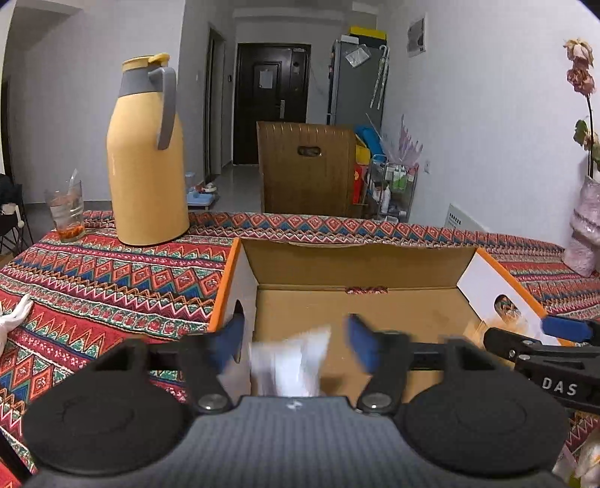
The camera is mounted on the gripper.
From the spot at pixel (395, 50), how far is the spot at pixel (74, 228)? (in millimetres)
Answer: 2846 millimetres
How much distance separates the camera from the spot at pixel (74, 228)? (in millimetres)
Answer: 410 millimetres
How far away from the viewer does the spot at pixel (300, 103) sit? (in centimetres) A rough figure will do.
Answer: 411 centimetres
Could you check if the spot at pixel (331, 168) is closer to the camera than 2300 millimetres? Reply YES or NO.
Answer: YES
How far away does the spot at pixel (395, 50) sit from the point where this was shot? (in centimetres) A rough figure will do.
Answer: 206 centimetres
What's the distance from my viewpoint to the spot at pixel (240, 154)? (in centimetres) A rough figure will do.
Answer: 444 centimetres
